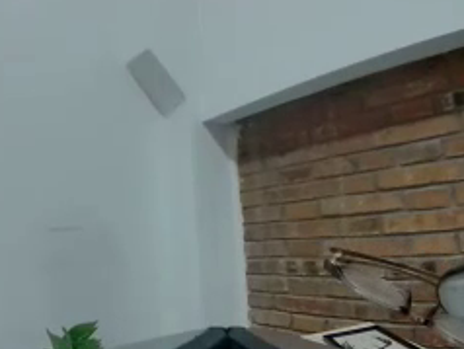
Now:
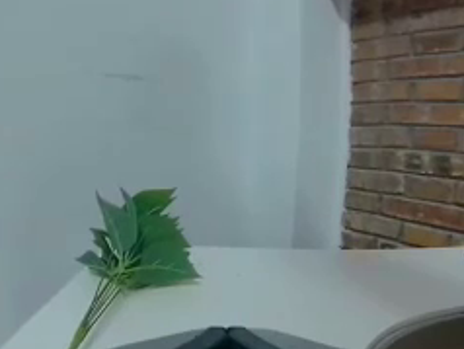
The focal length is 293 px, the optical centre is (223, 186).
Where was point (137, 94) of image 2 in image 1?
[71, 242]
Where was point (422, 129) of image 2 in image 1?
[293, 242]
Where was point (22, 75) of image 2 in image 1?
out of view
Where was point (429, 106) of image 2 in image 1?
[296, 224]
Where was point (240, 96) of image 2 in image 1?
[153, 231]
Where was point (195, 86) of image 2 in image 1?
[116, 230]
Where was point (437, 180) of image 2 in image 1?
[310, 279]
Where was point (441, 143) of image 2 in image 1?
[308, 251]
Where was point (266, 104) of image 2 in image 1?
[173, 235]
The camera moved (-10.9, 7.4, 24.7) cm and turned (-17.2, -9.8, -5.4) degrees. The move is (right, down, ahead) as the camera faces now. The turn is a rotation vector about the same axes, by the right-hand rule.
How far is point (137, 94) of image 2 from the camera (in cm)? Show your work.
Match in image 1: (71, 242)
Lens distortion: too large to triangulate
Depth by eye: about 57.9 cm
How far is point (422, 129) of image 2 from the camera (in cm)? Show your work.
Match in image 1: (293, 242)
Lens distortion: too large to triangulate
Depth by eye: about 62.9 cm
